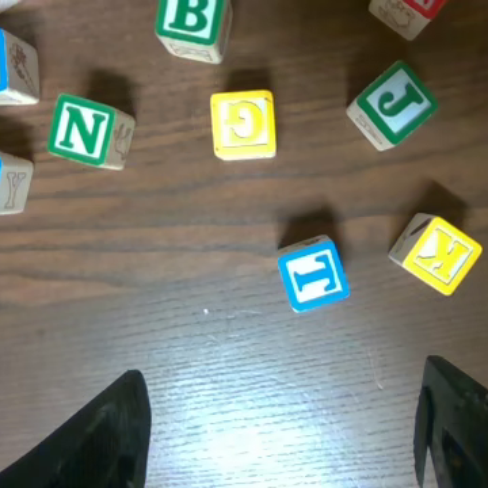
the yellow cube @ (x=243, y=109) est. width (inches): 1
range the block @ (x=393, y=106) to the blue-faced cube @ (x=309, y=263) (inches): 3
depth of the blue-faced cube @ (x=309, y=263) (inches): 9
